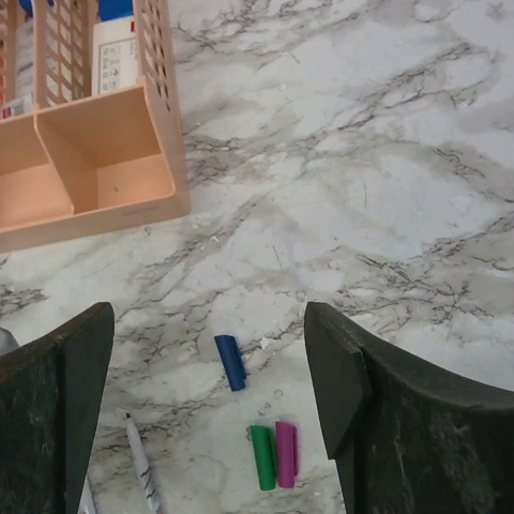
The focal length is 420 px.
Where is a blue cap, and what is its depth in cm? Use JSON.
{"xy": [229, 362], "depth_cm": 30.4}
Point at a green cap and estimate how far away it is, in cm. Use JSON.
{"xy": [262, 457], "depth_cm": 28.4}
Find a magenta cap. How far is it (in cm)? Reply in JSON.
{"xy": [286, 453], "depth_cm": 28.3}
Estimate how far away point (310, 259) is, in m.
0.32
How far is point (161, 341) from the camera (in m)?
0.33
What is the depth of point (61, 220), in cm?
32.5
